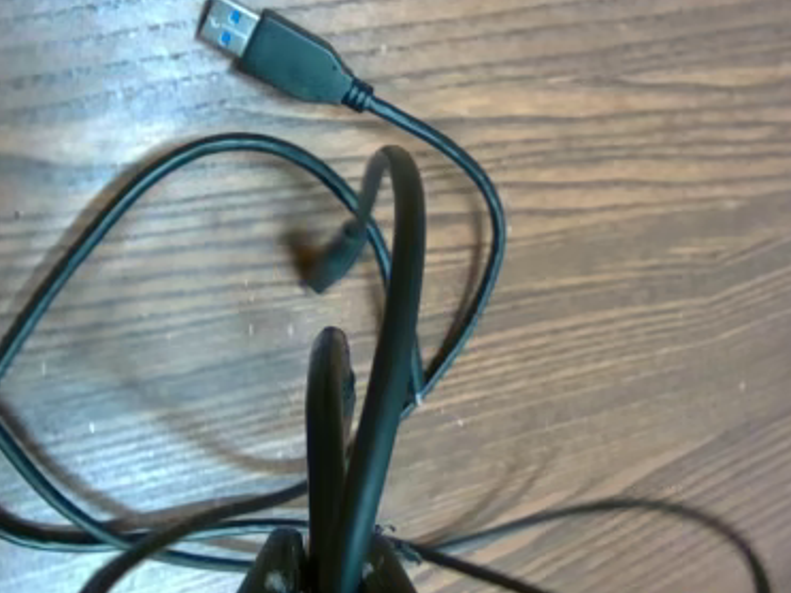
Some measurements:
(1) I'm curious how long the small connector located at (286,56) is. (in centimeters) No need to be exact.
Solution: about 5 cm
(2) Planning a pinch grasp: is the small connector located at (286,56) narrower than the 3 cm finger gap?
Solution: yes
